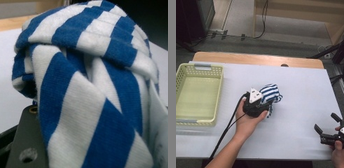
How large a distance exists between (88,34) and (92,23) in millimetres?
12

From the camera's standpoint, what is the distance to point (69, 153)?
59 mm

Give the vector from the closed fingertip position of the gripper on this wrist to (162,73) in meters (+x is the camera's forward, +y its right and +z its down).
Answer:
(0.215, 0.161, -0.025)

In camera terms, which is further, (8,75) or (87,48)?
(8,75)

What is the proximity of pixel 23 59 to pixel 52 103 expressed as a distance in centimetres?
3.1

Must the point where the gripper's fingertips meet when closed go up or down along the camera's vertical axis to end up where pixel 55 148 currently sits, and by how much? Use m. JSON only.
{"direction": "down", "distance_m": 0.023}

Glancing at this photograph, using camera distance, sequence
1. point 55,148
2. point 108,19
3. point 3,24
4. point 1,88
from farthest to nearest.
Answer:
point 3,24, point 1,88, point 108,19, point 55,148

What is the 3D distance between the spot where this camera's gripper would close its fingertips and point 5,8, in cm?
169.8

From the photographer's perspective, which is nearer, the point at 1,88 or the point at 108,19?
the point at 108,19

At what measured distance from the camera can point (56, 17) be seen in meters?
0.08

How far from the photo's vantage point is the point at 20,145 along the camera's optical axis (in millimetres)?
59

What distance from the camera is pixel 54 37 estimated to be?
2.62 inches

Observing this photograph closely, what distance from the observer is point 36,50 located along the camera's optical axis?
6.4 cm

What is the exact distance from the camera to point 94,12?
8.8 cm

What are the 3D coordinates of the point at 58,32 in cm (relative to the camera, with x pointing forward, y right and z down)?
(6.9, -1.2, -2.3)

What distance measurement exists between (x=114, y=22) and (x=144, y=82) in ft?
0.13

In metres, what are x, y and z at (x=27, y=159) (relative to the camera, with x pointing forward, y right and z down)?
(0.056, -0.022, 0.029)

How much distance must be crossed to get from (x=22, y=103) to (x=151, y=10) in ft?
1.34

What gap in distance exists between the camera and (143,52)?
7.6 cm

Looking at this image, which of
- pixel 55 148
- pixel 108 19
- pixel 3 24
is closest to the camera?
pixel 55 148

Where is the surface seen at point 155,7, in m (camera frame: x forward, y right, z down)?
(0.408, 0.186, -0.200)

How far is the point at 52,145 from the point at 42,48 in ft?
0.13

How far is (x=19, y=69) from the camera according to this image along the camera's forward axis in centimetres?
7.7

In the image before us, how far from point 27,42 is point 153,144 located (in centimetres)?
7.0

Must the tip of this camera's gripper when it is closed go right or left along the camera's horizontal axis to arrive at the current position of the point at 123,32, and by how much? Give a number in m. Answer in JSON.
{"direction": "right", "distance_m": 0.019}

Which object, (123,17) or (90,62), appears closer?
(90,62)

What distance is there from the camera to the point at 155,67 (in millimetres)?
73
